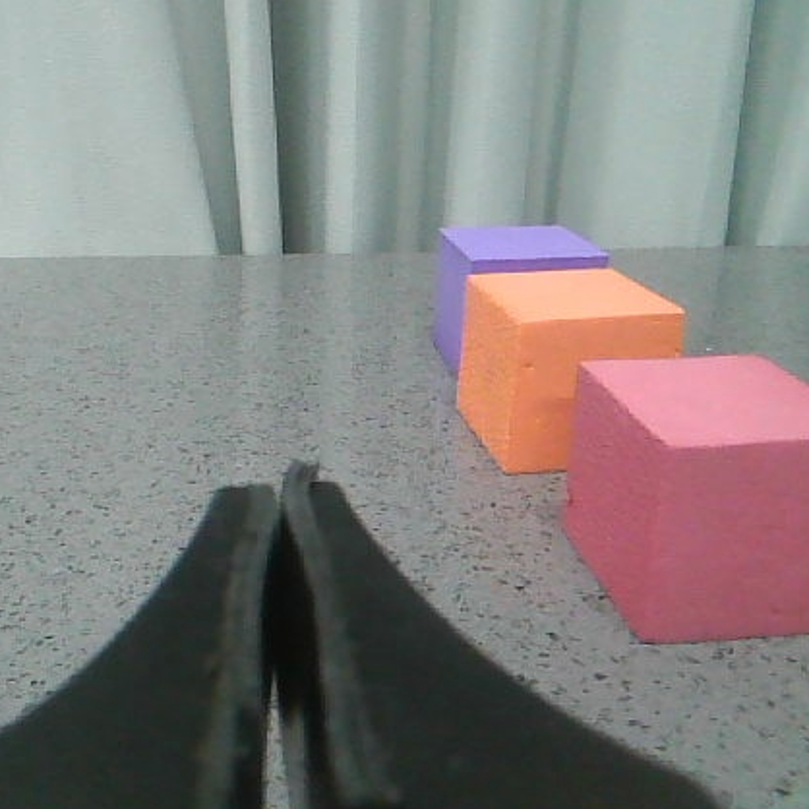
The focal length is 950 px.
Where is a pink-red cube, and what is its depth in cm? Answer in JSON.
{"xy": [726, 484], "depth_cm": 24.2}
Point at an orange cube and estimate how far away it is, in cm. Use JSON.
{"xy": [533, 326], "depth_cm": 33.2}
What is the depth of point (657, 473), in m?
0.245
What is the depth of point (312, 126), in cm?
65.6
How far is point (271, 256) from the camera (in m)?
0.651
